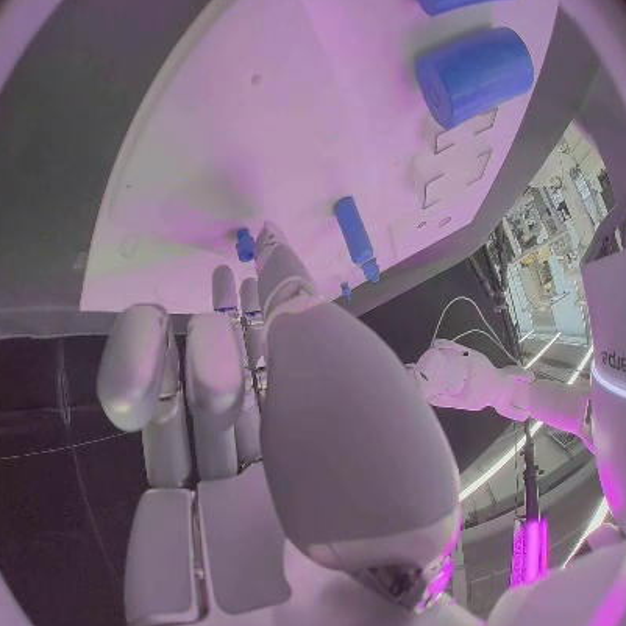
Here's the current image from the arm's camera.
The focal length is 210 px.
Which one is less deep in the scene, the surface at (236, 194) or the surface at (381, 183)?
The surface at (236, 194) is the nearer one.
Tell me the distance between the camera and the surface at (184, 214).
The camera is 107 mm from the surface at (184, 214).
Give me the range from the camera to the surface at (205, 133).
76 mm or so.
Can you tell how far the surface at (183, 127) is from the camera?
Around 68 mm.
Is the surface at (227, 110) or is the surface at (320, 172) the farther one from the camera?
I think the surface at (320, 172).
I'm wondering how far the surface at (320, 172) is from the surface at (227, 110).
It's about 69 mm.
